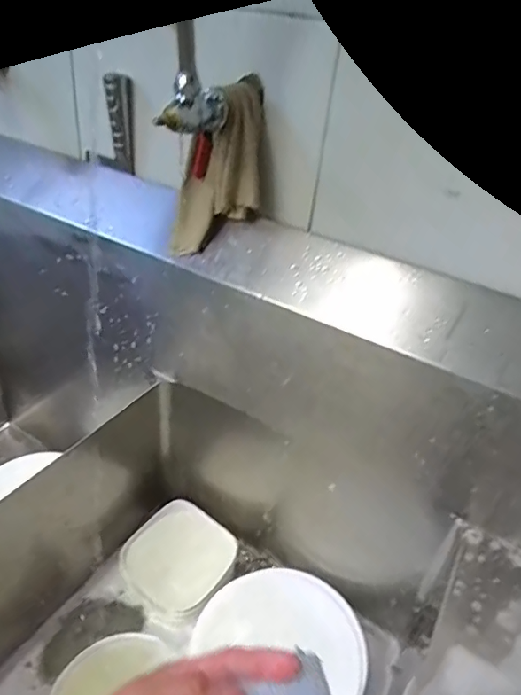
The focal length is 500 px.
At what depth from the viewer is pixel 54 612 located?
719 mm

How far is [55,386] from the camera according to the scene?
1.126 meters

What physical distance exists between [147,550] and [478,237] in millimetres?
647

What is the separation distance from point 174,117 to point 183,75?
4.1cm

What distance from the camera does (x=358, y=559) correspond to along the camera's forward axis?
0.754 metres

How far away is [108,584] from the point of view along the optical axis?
752mm

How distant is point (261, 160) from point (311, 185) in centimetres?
6.7

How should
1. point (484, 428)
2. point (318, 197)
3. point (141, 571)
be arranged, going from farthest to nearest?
1. point (141, 571)
2. point (318, 197)
3. point (484, 428)

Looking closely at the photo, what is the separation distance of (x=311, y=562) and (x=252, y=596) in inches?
4.56

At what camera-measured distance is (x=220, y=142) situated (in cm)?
56.3

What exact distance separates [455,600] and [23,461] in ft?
2.601

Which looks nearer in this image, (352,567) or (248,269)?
(248,269)

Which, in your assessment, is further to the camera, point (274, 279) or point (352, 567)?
point (352, 567)

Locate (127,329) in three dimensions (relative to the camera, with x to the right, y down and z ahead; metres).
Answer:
(-0.204, -0.028, 0.763)

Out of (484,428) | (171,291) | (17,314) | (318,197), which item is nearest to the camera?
(484,428)

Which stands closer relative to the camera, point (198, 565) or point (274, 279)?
point (274, 279)

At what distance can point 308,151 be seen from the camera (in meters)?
0.572

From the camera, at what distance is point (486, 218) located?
59.7cm

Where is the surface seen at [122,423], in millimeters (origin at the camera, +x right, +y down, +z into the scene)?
(-191, 105, 692)

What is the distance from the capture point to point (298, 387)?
62.5 cm

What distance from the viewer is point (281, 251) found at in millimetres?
612

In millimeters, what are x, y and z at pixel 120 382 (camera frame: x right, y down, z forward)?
(-230, 57, 817)

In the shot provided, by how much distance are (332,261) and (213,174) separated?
17.8 centimetres
